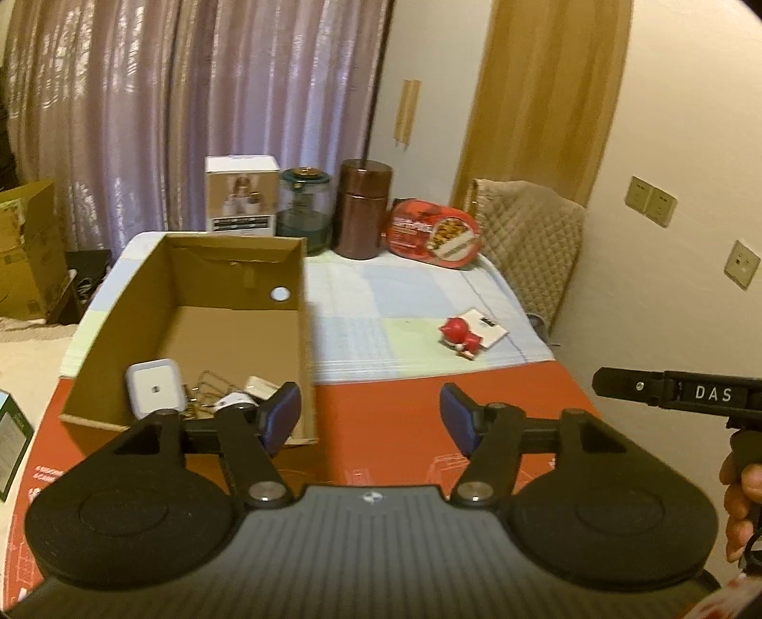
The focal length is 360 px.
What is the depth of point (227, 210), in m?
0.598
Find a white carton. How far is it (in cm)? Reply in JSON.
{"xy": [243, 199], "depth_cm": 60.0}
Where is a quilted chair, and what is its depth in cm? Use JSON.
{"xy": [528, 238], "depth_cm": 89.7}
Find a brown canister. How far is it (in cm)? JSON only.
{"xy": [364, 214], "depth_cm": 70.2}
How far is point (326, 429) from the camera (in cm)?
39.4
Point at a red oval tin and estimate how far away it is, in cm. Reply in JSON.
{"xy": [433, 233], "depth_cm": 75.6}
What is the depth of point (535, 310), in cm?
102.8
